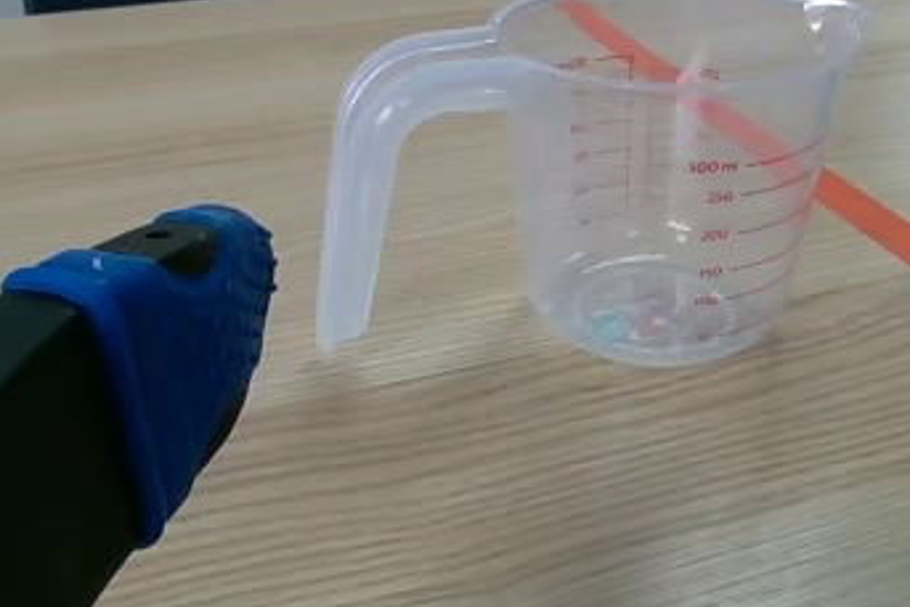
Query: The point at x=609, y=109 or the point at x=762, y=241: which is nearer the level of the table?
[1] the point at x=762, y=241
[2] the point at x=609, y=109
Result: [1] the point at x=762, y=241
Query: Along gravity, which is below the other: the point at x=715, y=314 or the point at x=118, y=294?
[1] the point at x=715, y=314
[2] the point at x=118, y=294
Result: [1] the point at x=715, y=314
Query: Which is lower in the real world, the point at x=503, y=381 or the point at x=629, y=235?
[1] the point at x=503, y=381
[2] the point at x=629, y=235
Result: [1] the point at x=503, y=381
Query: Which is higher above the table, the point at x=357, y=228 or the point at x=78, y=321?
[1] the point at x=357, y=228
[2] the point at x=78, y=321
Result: [2] the point at x=78, y=321
